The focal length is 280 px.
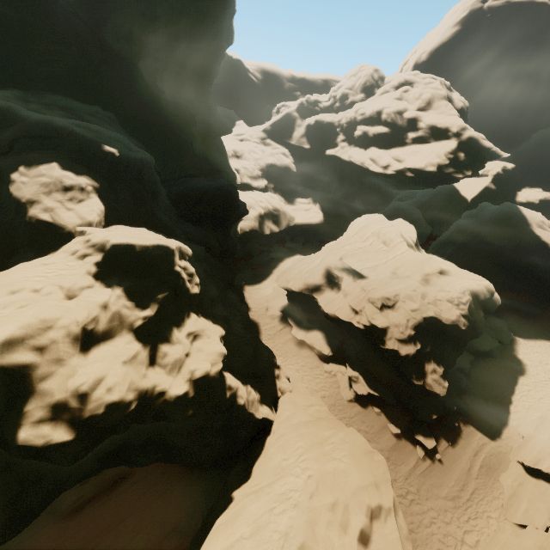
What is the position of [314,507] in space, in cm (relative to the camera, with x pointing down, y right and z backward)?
(757, 130, -896)

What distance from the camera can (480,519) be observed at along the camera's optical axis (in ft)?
44.8

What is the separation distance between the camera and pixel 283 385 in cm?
1563

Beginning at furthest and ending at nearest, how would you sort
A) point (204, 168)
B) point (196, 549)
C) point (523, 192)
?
point (523, 192) → point (204, 168) → point (196, 549)

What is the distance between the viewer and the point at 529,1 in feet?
194

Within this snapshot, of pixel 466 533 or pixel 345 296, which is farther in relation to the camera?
pixel 345 296

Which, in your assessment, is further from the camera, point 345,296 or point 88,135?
point 345,296

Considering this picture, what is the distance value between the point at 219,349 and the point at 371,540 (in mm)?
8340

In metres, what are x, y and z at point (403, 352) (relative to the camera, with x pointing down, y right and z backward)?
(5.03, 8.31, -17.80)

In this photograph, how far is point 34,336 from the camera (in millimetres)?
7121

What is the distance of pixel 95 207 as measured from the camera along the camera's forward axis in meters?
12.5

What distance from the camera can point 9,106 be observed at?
1452 cm

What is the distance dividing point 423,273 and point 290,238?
2211 centimetres

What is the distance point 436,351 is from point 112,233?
2028 centimetres

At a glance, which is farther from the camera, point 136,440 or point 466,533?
point 466,533

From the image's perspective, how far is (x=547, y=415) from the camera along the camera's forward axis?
17.5 metres

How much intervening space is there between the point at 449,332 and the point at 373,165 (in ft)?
83.5

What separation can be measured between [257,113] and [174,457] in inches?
2983

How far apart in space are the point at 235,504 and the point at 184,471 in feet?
21.2

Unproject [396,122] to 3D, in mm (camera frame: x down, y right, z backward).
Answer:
(-21269, 16955, -38344)

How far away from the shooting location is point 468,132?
107 feet

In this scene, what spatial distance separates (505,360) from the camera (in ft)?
73.0

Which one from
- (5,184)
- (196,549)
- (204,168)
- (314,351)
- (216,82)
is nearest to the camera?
(196,549)
